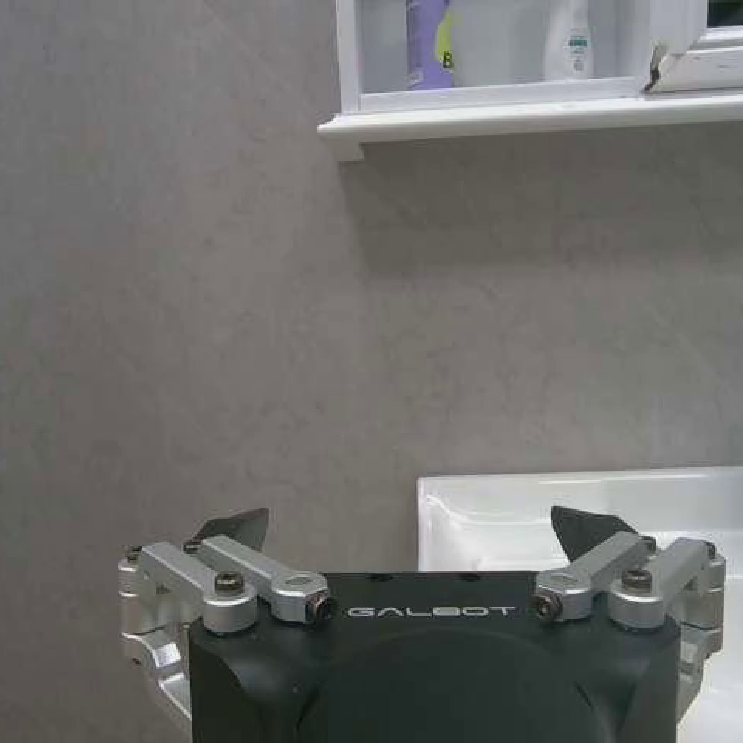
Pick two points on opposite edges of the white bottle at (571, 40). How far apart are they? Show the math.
Real size ≈ 4.1 cm
Edge pixels: (547, 40), (592, 40)
Size in the image = 592 - 547 = 45 px
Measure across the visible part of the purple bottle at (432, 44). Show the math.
Real size ≈ 4.0 cm
Edge pixels: (408, 45), (451, 44)
Size in the image = sqrt((451 - 408)^2 + (45 - 44)^2) = 43 px
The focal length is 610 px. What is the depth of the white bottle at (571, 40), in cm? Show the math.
Depth = focal length * real size / size in the image = 610 * 4.1 / 45 = 55.6 cm
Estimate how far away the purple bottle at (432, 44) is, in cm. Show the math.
Depth = focal length * real size / size in the image = 610 * 4.0 / 43 = 56.7 cm
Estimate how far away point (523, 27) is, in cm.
63.5
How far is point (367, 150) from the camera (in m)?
0.666
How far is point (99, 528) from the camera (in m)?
0.770
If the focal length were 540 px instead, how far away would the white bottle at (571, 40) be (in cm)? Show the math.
Depth = focal length * real size / size in the image = 540 * 4.1 / 45 = 49.2 cm
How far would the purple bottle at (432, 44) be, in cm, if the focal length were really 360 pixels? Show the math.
Depth = focal length * real size / size in the image = 360 * 4.0 / 43 = 33.5 cm
